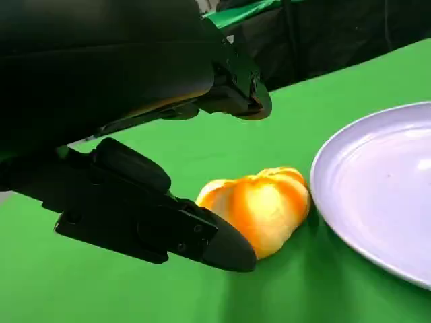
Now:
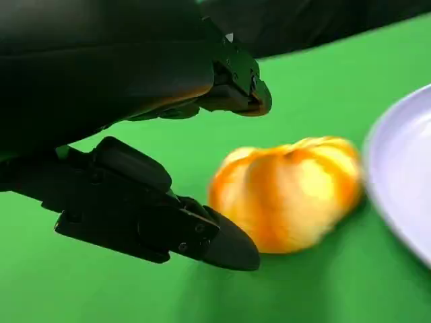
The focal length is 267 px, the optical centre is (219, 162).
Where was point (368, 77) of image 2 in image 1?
[311, 115]
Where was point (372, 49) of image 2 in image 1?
[313, 92]
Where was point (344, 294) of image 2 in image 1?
[304, 280]
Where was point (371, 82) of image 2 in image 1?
[313, 119]
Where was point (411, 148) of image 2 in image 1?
[343, 169]
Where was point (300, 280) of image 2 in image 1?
[272, 275]
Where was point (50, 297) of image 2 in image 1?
out of view
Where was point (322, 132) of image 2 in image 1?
[279, 160]
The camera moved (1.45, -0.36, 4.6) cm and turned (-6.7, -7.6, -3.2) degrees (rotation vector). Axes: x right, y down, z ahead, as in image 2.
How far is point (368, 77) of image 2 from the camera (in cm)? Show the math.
Same point in image 1: (311, 115)
Lens distortion: small
With the camera's turn undone = (311, 115) rotated by (6.7, 7.6, 3.2) degrees = (360, 85)
Parallax in x = 360 - 368 = -8 px, too small to triangulate
Depth by eye ≈ 28.3 cm
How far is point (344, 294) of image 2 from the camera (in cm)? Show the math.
Same point in image 1: (304, 280)
Lens distortion: small
With the camera's turn undone = (304, 280) rotated by (6.7, 7.6, 3.2) degrees = (334, 255)
Parallax in y = 255 - 294 = -39 px
Pixels from centre = 255 - 162 = 93 px
Depth = (focal length * move down - pixels from centre * move ahead) / parallax = (267 * (-0.36) - 93 * 4.6) / (-39) = (-96.12 - 427.8) / (-39) = -523.92 / (-39) = 13.4 cm
